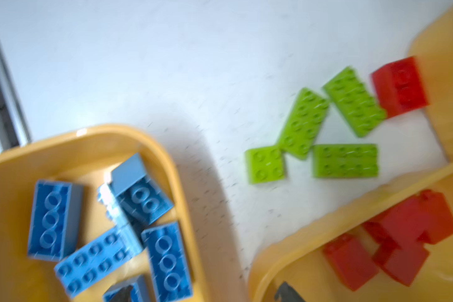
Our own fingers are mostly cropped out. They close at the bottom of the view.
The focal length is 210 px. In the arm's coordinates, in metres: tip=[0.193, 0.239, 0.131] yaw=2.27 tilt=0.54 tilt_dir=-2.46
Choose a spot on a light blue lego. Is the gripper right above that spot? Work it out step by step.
Light blue lego: at (104, 254)
Going straight down, the gripper lands at: (204, 237)
Offset right in the image ≈ -0.089 m
Offset up in the image ≈ -0.008 m
Image right, in the arm's axes = (cos(yaw), sin(yaw)) = (cos(2.27), sin(2.27)) = (-0.644, 0.765)
Image up, in the arm's axes = (-sin(yaw), cos(yaw)) = (-0.765, -0.644)
Move = offset right × image right + offset up × image up = -0.089 × (-0.644, 0.765) + (-0.008) × (-0.765, -0.644) = (0.063, -0.063) m
Target = tip + move = (0.193, 0.239) + (0.063, -0.063) = (0.256, 0.176) m
Length of the move = √(0.063² + (-0.063)²) = 0.089 m
Lined up (within 0.02 m)? 0.089 ≥ 0.02, so no
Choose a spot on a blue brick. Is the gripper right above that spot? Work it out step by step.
Blue brick: at (58, 197)
Going straight down, the gripper lands at: (204, 237)
Offset right in the image ≈ -0.131 m
Offset up in the image ≈ 0.040 m
Image right, in the arm's axes = (cos(yaw), sin(yaw)) = (cos(2.27), sin(2.27)) = (-0.644, 0.765)
Image up, in the arm's axes = (-sin(yaw), cos(yaw)) = (-0.765, -0.644)
Move = offset right × image right + offset up × image up = -0.131 × (-0.644, 0.765) + 0.040 × (-0.765, -0.644) = (0.054, -0.126) m
Target = tip + move = (0.193, 0.239) + (0.054, -0.126) = (0.247, 0.113) m
Length of the move = √(0.054² + (-0.126)²) = 0.137 m
Lined up (within 0.02 m)? 0.137 ≥ 0.02, so no
